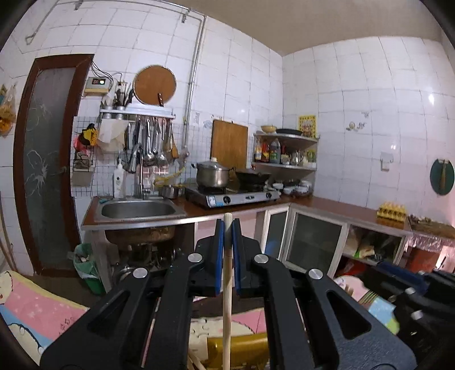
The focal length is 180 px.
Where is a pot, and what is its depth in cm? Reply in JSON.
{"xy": [212, 175], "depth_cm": 118.8}
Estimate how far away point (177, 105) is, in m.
1.34
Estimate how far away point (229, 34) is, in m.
1.50
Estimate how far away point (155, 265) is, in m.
1.10
